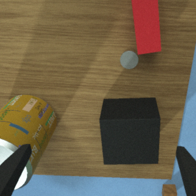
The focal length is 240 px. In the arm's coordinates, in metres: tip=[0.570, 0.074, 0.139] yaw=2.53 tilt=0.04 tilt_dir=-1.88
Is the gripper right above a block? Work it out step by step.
Block: pixel (146, 20)
Where the gripper would land: (116, 56)
Gap right in the image ~ 0.032 m
Gap up in the image ~ 0.045 m
Image right, in the arm's axes = (cos(yaw), sin(yaw)) = (cos(2.53), sin(2.53)) = (-0.819, 0.574)
Image up, in the arm's axes = (-sin(yaw), cos(yaw)) = (-0.574, -0.819)
Move = gap right * image right + gap up * image up = 0.032 * (-0.819, 0.574) + 0.045 * (-0.574, -0.819) = (-0.052, -0.018) m
New position = tip + move = (0.570, 0.074) + (-0.052, -0.018) = (0.518, 0.056) m
Length of the move = sqrt((-0.052)**2 + (-0.018)**2) = 0.055 m
Lined up (within 0.02 m)? 0.055 >= 0.02, so no
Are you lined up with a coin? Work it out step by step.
Coin: pixel (129, 59)
Where the gripper would land: (116, 56)
Gap right in the image ~ 0.015 m
Gap up in the image ~ -0.004 m
Image right, in the arm's axes = (cos(yaw), sin(yaw)) = (cos(2.53), sin(2.53)) = (-0.819, 0.574)
Image up, in the arm's axes = (-sin(yaw), cos(yaw)) = (-0.574, -0.819)
Move = gap right * image right + gap up * image up = 0.015 * (-0.819, 0.574) + (-0.004) * (-0.574, -0.819) = (-0.010, 0.012) m
New position = tip + move = (0.570, 0.074) + (-0.010, 0.012) = (0.560, 0.086) m
Length of the move = sqrt((-0.010)**2 + 0.012**2) = 0.016 m
Lined up (within 0.02 m)? 0.016 < 0.02, so yes
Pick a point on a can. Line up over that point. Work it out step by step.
Can: pixel (8, 136)
Where the gripper would land: (116, 56)
Gap right in the image ~ -0.106 m
Gap up in the image ~ -0.056 m
Image right, in the arm's axes = (cos(yaw), sin(yaw)) = (cos(2.53), sin(2.53)) = (-0.819, 0.574)
Image up, in the arm's axes = (-sin(yaw), cos(yaw)) = (-0.574, -0.819)
Move = gap right * image right + gap up * image up = -0.106 * (-0.819, 0.574) + (-0.056) * (-0.574, -0.819) = (0.119, -0.015) m
New position = tip + move = (0.570, 0.074) + (0.119, -0.015) = (0.689, 0.059) m
Length of the move = sqrt(0.119**2 + (-0.015)**2) = 0.120 m
Lined up to begin with (within 0.02 m)? 0.120 >= 0.02, so no
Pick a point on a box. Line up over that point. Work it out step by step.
Box: pixel (130, 131)
Where the gripper would land: (116, 56)
Gap right in the image ~ 0.018 m
Gap up in the image ~ -0.072 m
Image right, in the arm's axes = (cos(yaw), sin(yaw)) = (cos(2.53), sin(2.53)) = (-0.819, 0.574)
Image up, in the arm's axes = (-sin(yaw), cos(yaw)) = (-0.574, -0.819)
Move = gap right * image right + gap up * image up = 0.018 * (-0.819, 0.574) + (-0.072) * (-0.574, -0.819) = (0.027, 0.069) m
New position = tip + move = (0.570, 0.074) + (0.027, 0.069) = (0.597, 0.143) m
Length of the move = sqrt(0.027**2 + 0.069**2) = 0.074 m
Lined up to begin with (within 0.02 m)? 0.074 >= 0.02, so no
